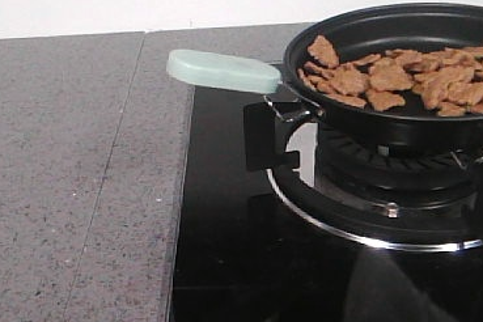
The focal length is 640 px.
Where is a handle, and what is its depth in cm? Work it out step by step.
Location: (200, 68)
Opposite edges: (168, 64), (281, 79)
Span in pixels = √((281 − 168)² + (79 − 64)²) = 114 px
Physical span ≈ 6.3 cm
Depth = focal length × physical span ÷ span in pixels = 640 × 6.3 ÷ 114 = 35.4 cm
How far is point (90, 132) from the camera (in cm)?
52.6
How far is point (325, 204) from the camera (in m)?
0.39
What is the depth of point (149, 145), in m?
0.50
